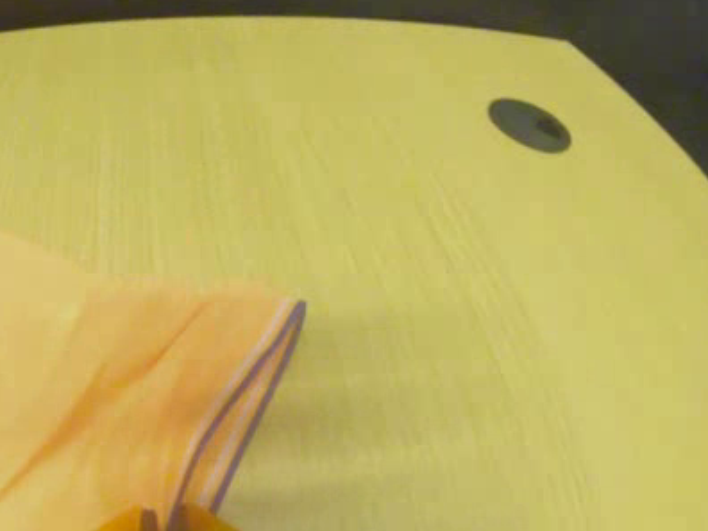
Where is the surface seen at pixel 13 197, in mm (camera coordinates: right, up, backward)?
(-148, 36, -218)

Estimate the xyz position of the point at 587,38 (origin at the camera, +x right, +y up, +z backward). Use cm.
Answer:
(22.4, 21.7, -44.5)

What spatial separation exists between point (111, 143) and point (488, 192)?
188 millimetres

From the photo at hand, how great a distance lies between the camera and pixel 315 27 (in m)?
0.373

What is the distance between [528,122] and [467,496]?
25.4 cm

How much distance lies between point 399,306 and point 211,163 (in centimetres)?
11.5

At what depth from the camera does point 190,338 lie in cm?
18.6

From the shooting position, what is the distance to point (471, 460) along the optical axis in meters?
0.182

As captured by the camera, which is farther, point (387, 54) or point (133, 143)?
point (387, 54)

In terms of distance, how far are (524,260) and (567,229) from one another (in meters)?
0.041

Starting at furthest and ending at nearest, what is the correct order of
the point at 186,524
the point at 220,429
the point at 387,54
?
1. the point at 387,54
2. the point at 220,429
3. the point at 186,524

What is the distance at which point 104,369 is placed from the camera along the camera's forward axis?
170 millimetres

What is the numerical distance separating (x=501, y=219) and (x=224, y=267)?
0.135 metres

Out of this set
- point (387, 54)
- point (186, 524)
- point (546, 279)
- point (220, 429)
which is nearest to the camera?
point (186, 524)

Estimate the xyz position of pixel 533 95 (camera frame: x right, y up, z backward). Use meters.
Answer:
(0.129, 0.126, -0.364)

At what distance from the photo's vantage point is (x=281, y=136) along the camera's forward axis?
28.1 cm

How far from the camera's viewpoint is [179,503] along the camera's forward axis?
147mm

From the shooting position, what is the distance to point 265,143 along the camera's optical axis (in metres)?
0.274

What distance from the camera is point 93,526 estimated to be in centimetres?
13.4

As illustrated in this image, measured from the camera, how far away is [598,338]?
233mm

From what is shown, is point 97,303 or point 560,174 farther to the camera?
point 560,174

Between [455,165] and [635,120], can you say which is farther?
[635,120]

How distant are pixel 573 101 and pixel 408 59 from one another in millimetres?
123
